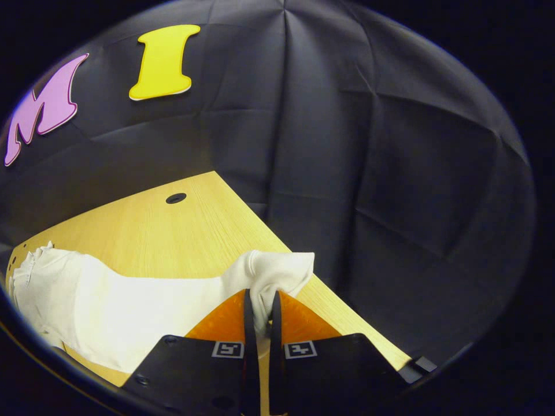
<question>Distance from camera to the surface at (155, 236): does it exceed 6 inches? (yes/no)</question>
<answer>Yes</answer>
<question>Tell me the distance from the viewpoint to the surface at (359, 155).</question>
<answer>17.0 inches</answer>
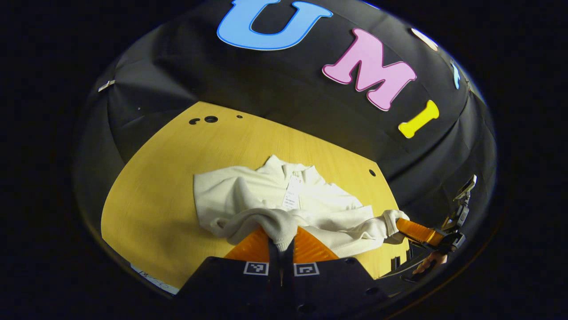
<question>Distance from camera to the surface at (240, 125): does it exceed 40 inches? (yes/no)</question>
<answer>No</answer>
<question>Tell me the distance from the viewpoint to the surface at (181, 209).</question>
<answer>8.8 inches</answer>
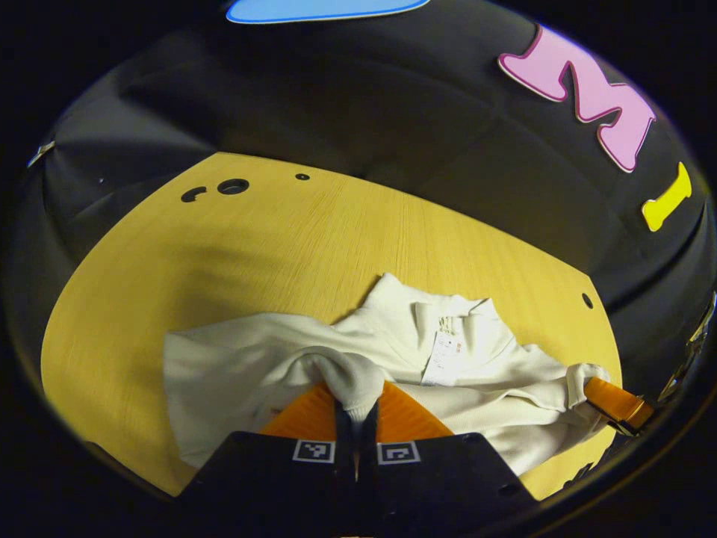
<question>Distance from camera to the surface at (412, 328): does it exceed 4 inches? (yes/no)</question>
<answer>Yes</answer>
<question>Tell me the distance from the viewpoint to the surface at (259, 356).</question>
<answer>6.3 inches</answer>
